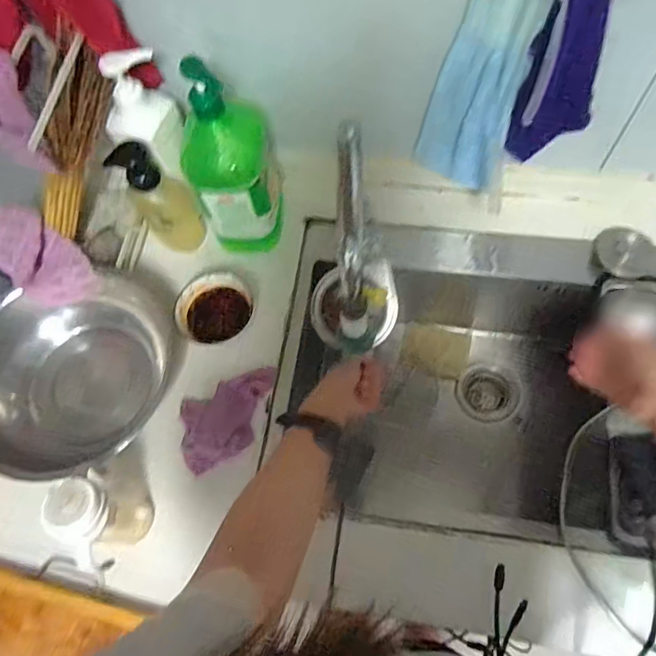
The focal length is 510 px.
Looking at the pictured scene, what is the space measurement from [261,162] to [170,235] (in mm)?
188

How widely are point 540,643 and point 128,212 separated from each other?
83.8 centimetres

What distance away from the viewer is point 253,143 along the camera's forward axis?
66.9 centimetres

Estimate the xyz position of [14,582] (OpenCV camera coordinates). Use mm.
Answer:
(-392, 318, 645)

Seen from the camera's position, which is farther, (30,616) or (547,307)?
(547,307)

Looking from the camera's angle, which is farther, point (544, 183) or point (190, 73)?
point (544, 183)

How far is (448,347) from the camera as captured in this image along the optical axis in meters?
0.936

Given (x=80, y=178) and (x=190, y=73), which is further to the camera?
(x=80, y=178)

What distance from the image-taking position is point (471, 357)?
96.4 centimetres

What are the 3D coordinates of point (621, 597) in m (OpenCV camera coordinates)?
(0.343, 0.315, 0.595)

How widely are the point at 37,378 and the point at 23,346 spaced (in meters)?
0.054

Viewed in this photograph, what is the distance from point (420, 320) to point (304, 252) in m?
0.253

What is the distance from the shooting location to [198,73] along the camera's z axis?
0.595m

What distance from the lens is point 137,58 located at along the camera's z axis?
2.082ft

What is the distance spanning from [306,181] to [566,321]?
47.2 cm

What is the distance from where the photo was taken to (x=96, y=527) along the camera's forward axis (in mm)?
546

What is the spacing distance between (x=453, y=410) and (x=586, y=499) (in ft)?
1.032

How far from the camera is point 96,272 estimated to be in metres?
0.748

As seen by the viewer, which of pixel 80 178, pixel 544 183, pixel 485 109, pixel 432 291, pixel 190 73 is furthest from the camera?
pixel 432 291

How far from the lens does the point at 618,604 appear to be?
1.949 ft

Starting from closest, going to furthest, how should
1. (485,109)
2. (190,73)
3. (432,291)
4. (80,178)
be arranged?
(190,73) → (485,109) → (80,178) → (432,291)

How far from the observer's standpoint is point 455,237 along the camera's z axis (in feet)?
2.846

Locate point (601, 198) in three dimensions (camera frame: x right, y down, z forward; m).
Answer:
(0.436, -0.206, 0.816)
